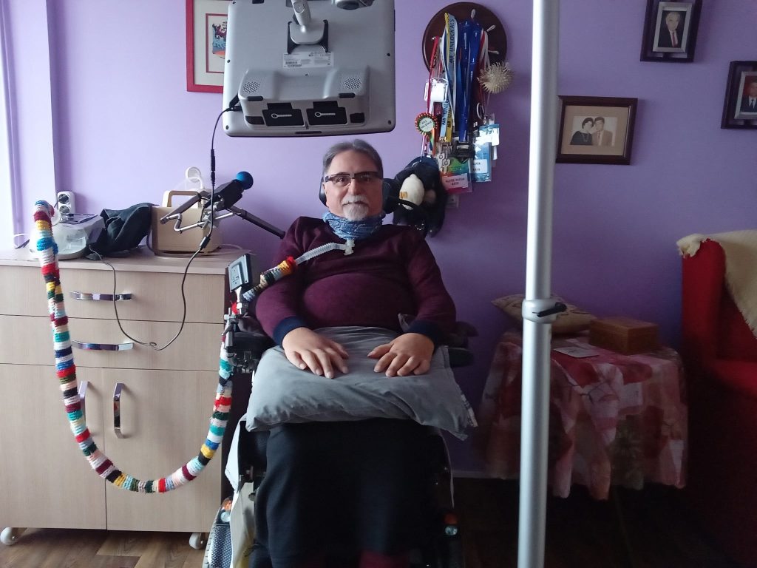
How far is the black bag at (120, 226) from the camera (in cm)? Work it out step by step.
Edges: (89, 251), (153, 205)
Real span ~ 23.6 cm
Span in the image = sqrt((153 - 89)**2 + (251 - 205)**2) = 79 px
Focal length ~ 490 px
Depth = focal length * real span / span in the image = 490 * 23.6 / 79 = 146.4 cm
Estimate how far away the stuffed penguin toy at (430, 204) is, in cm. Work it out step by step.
Edges: (424, 155), (424, 234)
Real span ~ 27.1 cm
Span in the image = 234 - 155 = 79 px
Depth = focal length * real span / span in the image = 490 * 27.1 / 79 = 168.1 cm
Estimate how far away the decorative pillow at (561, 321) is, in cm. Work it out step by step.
Edges: (496, 298), (587, 329)
Real span ~ 33.4 cm
Span in the image = sqrt((587 - 496)**2 + (329 - 298)**2) = 96 px
Depth = focal length * real span / span in the image = 490 * 33.4 / 96 = 170.5 cm
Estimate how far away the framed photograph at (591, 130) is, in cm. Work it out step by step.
Edges: (558, 130), (634, 130)
Real span ~ 27.5 cm
Span in the image = 634 - 558 = 76 px
Depth = focal length * real span / span in the image = 490 * 27.5 / 76 = 177.3 cm
